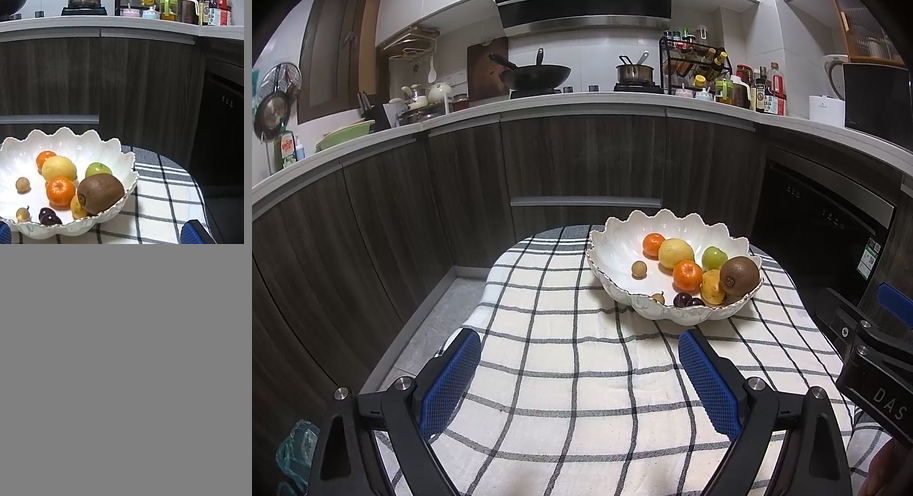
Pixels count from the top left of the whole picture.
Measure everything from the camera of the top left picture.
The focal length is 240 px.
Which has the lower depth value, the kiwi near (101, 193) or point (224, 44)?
The kiwi near (101, 193).
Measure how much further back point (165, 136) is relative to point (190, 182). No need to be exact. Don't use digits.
Fifty-four centimetres.
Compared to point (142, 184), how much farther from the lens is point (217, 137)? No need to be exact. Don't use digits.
Thirty-three centimetres.
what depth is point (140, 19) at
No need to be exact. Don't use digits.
Eighty-one centimetres.
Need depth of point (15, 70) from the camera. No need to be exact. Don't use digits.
Eighty-five centimetres.
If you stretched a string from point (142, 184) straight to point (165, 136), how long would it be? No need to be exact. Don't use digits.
Fifty-eight centimetres.
